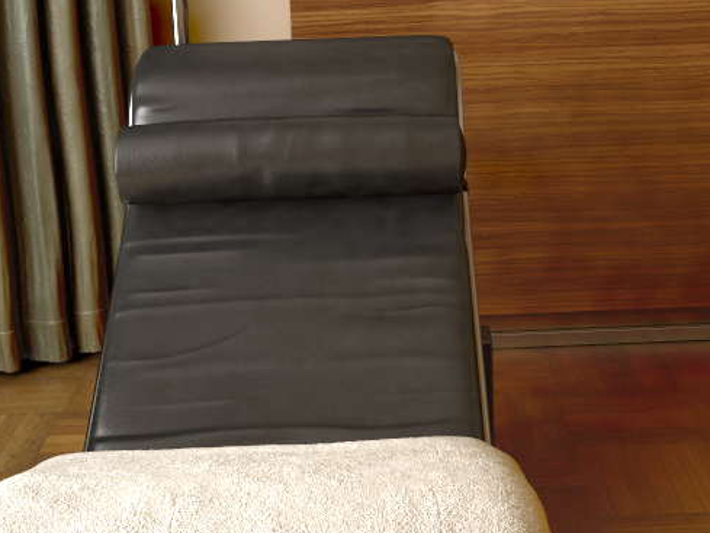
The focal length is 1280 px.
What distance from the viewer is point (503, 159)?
2.83 m

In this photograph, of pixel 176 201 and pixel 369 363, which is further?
pixel 176 201

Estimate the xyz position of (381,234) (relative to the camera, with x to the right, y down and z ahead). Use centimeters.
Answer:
(4, -5, 210)

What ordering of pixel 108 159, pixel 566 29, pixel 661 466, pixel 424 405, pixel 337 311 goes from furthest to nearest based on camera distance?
pixel 108 159 → pixel 566 29 → pixel 661 466 → pixel 337 311 → pixel 424 405

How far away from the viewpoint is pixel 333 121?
2.08 m

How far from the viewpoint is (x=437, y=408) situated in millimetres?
1878

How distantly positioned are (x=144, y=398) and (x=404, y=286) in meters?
0.43

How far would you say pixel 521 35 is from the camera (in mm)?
2742

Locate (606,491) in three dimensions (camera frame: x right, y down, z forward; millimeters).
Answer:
(448, 396, 2339)

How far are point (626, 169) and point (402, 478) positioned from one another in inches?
64.6

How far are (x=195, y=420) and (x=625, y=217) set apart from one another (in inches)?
52.3

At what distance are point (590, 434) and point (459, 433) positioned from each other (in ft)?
2.53

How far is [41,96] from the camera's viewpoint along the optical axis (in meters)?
2.82

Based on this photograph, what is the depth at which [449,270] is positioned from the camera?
6.70ft

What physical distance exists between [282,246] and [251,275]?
0.07 m

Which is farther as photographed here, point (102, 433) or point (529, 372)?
point (529, 372)

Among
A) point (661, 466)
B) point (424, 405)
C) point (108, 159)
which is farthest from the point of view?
point (108, 159)

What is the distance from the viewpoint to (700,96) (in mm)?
2778

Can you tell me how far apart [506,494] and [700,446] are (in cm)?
129

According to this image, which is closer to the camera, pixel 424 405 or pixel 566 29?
pixel 424 405

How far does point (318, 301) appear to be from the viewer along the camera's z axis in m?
2.02

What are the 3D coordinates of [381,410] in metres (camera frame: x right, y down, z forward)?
(0.04, 0.20, 1.88)

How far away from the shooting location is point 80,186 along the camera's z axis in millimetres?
2926
